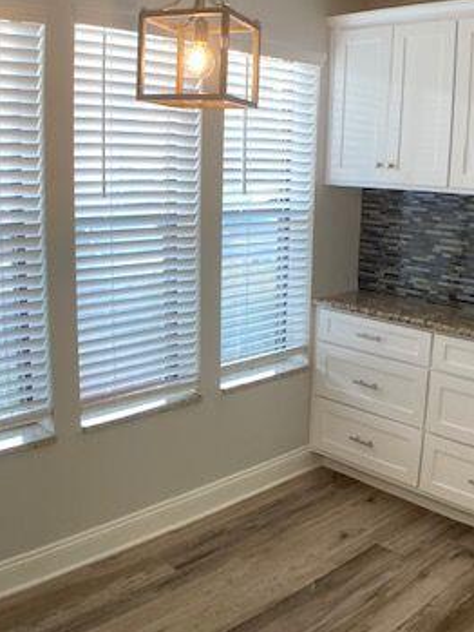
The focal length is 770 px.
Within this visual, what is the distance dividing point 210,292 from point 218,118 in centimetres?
76

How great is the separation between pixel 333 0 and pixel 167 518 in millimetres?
2611

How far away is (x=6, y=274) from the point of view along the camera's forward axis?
2.78 meters

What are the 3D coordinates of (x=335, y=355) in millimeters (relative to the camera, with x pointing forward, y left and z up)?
(3934, -506, -204)

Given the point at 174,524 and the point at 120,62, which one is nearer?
the point at 120,62

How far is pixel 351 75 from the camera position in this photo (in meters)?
3.73

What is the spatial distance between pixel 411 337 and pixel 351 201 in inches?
36.3

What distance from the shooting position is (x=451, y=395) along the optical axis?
137 inches

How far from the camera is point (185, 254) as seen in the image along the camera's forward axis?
10.9 ft

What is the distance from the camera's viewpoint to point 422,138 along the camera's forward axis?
139 inches

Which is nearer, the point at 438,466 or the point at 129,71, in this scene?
the point at 129,71

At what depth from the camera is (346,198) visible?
13.4 ft

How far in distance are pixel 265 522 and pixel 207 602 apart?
2.26 ft

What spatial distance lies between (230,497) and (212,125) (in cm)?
175

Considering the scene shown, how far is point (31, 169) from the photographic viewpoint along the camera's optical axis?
278 cm

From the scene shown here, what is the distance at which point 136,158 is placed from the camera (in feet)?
10.1

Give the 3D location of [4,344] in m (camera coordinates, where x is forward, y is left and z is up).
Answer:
(2.82, 0.85, -0.11)

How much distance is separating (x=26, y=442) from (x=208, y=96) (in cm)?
164

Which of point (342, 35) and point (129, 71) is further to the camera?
point (342, 35)

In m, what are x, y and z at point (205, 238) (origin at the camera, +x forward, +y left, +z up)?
(3.38, 0.14, 0.34)

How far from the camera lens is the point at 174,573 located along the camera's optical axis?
3.14 meters
